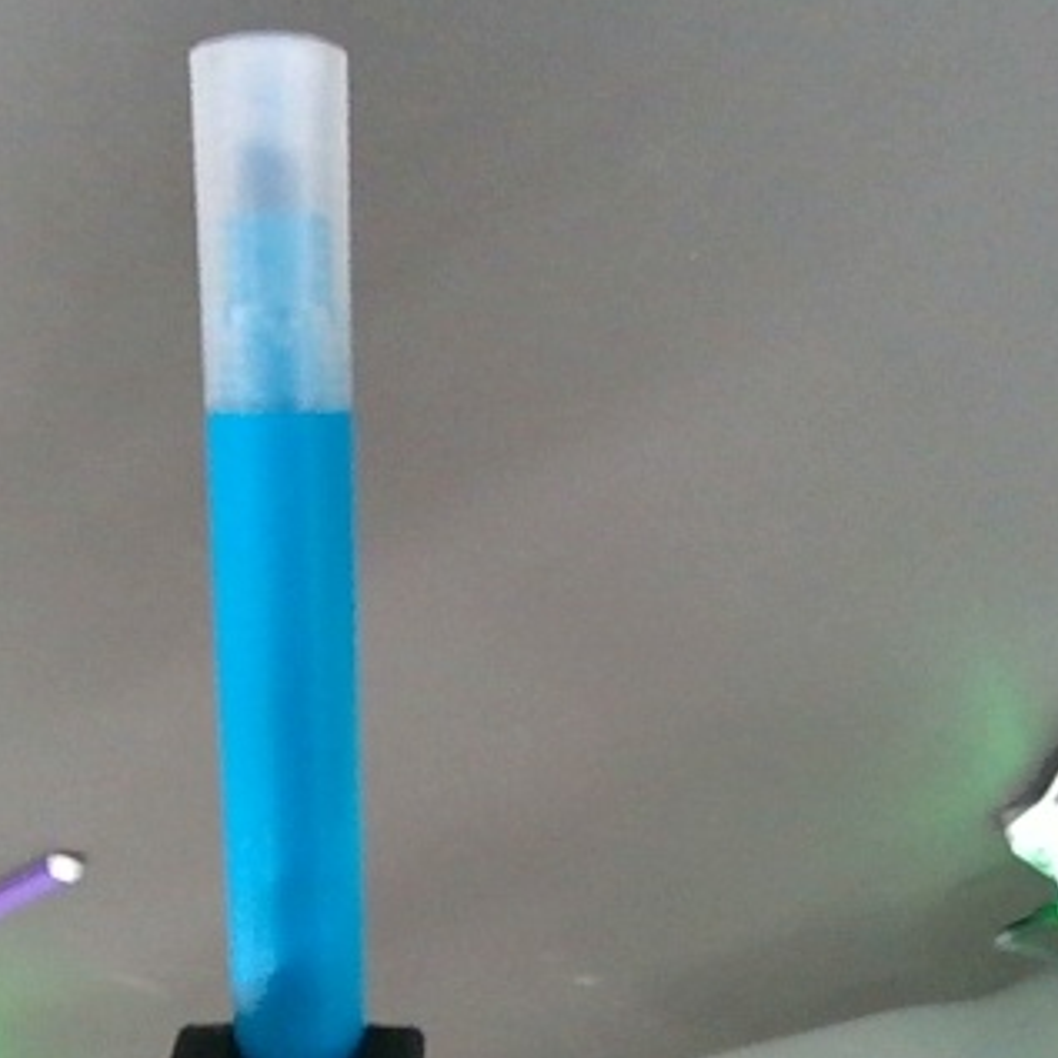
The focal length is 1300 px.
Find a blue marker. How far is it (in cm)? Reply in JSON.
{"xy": [268, 91], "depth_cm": 12.1}
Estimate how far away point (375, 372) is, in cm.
46.3
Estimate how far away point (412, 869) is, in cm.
73.2
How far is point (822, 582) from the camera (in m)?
0.545
